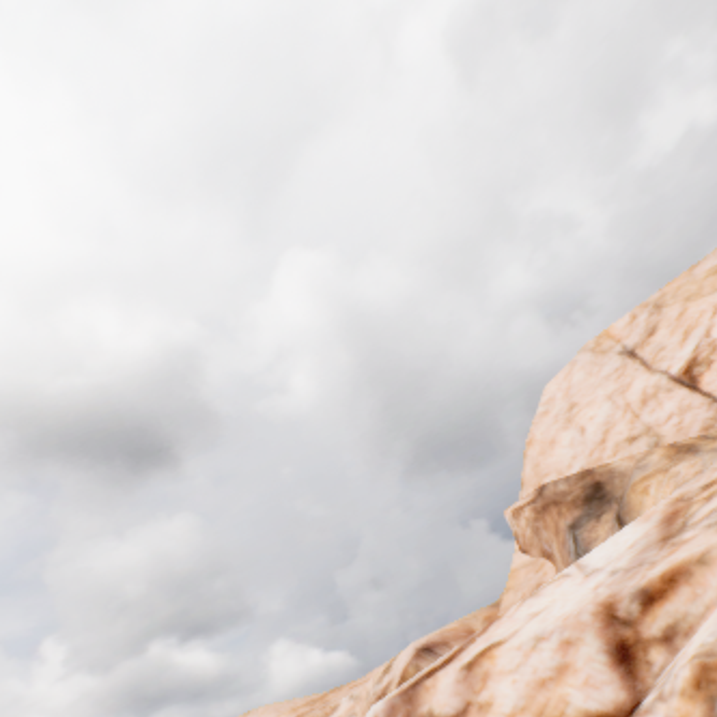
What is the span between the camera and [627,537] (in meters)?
13.8

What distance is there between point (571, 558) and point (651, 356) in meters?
12.1

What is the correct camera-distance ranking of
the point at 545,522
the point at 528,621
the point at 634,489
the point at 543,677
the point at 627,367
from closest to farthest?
1. the point at 543,677
2. the point at 528,621
3. the point at 634,489
4. the point at 545,522
5. the point at 627,367

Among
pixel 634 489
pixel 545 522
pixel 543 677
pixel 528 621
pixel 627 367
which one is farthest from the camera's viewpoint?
pixel 627 367

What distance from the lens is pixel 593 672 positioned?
11.4m

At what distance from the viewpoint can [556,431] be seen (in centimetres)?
3824

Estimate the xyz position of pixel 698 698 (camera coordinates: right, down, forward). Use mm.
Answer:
(4749, 4764, 9009)

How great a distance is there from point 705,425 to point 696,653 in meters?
24.8

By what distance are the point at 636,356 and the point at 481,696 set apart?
28877mm

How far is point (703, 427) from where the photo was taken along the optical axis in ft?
103

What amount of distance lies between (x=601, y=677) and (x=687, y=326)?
93.4 feet

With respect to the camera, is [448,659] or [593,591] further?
[448,659]

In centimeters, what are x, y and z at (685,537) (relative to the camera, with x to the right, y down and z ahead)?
(609, 338, 1239)

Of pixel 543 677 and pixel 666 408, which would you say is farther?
pixel 666 408

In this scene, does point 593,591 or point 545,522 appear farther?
point 545,522

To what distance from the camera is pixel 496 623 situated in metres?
13.6

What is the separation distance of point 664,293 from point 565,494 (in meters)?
13.6

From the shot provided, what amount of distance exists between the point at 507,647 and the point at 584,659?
1478 millimetres

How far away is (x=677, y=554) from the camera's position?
11962mm

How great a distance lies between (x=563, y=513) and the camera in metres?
31.8

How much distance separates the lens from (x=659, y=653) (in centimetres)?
1098

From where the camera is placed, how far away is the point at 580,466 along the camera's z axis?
1410 inches

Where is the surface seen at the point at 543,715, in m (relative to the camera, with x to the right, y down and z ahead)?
(3.30, 6.38, 11.47)
